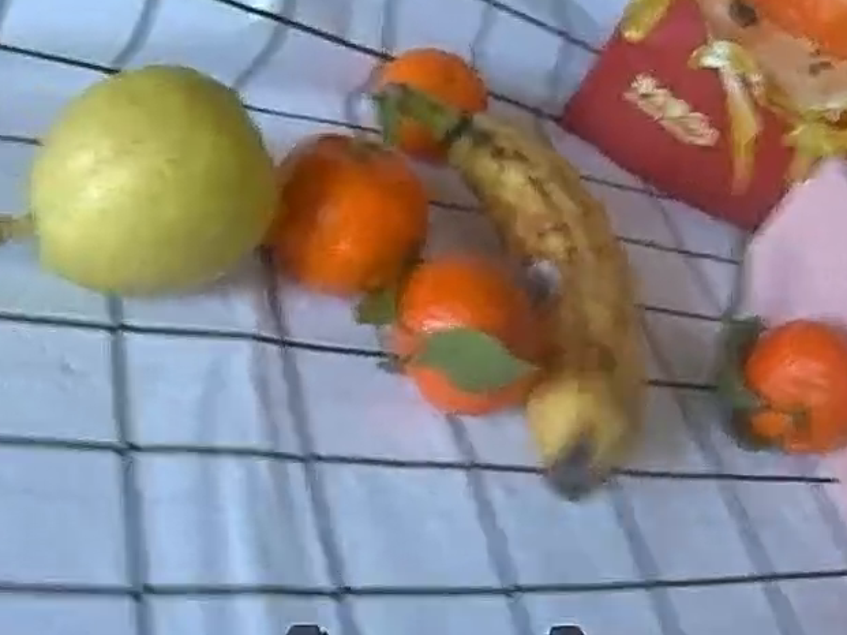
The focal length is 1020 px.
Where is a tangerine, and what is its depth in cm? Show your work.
Location: (347, 231)
Edges: (333, 293), (367, 141)
Size in the image = √((367 − 333)² + (293 − 141)²) = 156 px
Actual size ≈ 4.5 cm
Depth = focal length × actual size ÷ size in the image = 1020 × 4.5 ÷ 156 = 29.4 cm
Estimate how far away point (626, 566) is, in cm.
27.8
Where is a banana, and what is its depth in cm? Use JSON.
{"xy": [589, 404], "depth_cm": 26.9}
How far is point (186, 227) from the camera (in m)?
0.241
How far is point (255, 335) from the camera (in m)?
0.276
